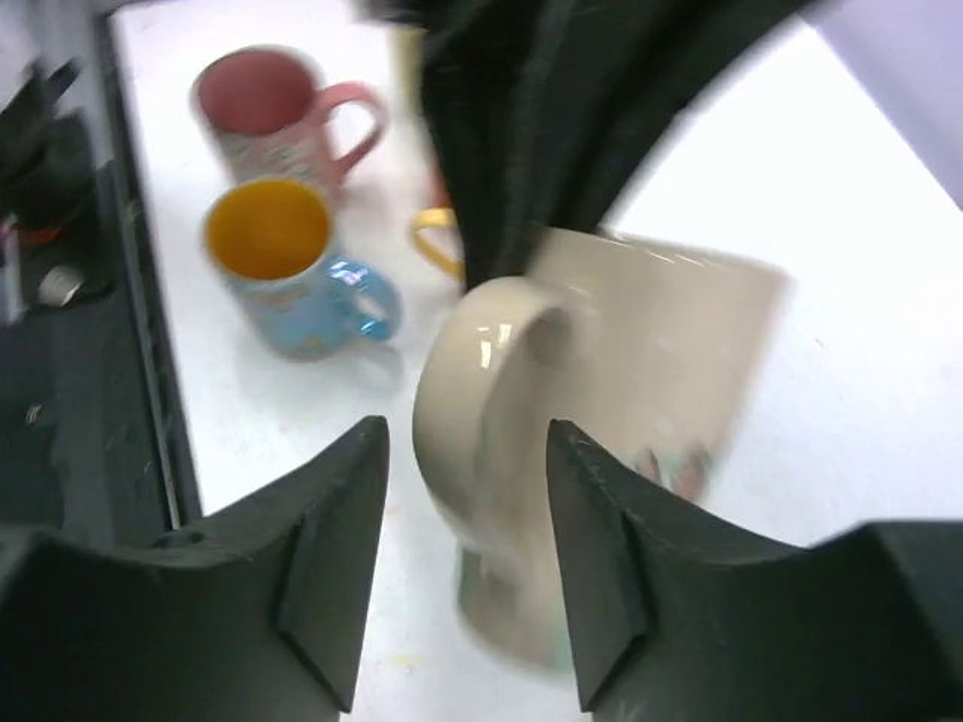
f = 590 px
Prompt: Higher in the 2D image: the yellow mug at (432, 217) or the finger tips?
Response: The yellow mug at (432, 217).

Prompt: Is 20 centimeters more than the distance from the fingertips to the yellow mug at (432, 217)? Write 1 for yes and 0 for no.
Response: 0

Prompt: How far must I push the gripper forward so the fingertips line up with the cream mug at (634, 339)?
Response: Approximately 2.0 centimeters.

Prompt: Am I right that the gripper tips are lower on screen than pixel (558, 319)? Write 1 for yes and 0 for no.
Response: 1.

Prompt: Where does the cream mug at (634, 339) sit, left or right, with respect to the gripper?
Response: Right.

